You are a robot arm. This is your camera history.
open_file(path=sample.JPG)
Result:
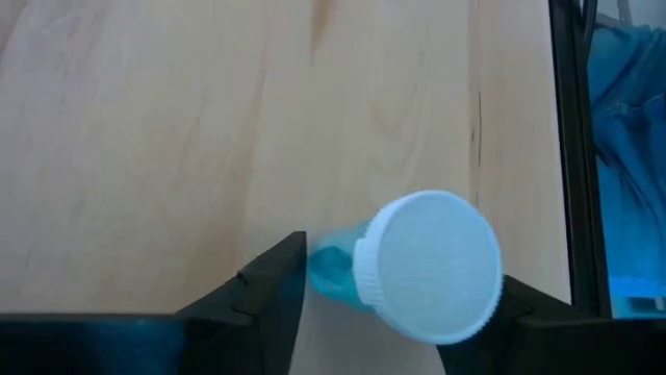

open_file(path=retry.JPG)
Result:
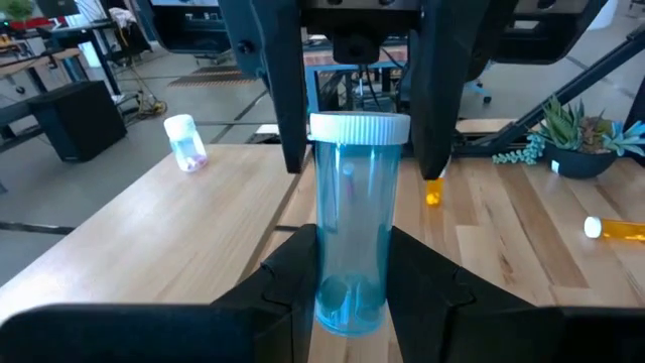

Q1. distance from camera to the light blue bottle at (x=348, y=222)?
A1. roughly 9.1 centimetres

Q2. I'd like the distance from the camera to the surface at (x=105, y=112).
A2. roughly 293.7 centimetres

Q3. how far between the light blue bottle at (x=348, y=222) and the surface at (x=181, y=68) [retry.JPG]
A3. roughly 555.5 centimetres

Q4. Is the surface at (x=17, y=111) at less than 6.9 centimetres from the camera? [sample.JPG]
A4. no

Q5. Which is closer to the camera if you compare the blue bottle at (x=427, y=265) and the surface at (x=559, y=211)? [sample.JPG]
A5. the blue bottle at (x=427, y=265)

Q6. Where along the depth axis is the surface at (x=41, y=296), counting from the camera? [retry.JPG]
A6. roughly 24.8 centimetres

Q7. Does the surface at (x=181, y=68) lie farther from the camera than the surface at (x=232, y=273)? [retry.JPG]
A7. yes

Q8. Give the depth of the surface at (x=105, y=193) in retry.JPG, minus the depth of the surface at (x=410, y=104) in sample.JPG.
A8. 212.7 centimetres

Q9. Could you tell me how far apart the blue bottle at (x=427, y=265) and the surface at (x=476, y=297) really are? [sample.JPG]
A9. roughly 1.1 centimetres

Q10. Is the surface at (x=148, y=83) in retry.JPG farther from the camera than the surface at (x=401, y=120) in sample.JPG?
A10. yes

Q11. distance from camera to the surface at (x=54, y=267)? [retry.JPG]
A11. roughly 27.4 centimetres

